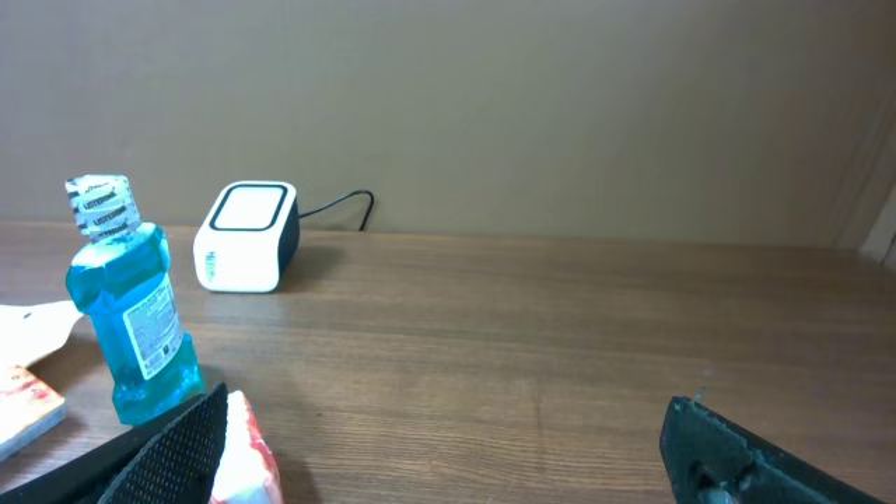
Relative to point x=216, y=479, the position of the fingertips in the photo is higher.
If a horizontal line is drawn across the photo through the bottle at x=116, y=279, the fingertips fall below it.
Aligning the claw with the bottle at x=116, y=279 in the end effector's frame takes 0.200 m left and 0.059 m down.
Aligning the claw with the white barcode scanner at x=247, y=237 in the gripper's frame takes 0.207 m left and 0.112 m down.
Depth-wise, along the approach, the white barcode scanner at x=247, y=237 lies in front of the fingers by 0.362 m.
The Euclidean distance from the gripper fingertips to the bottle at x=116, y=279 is 0.268 m.
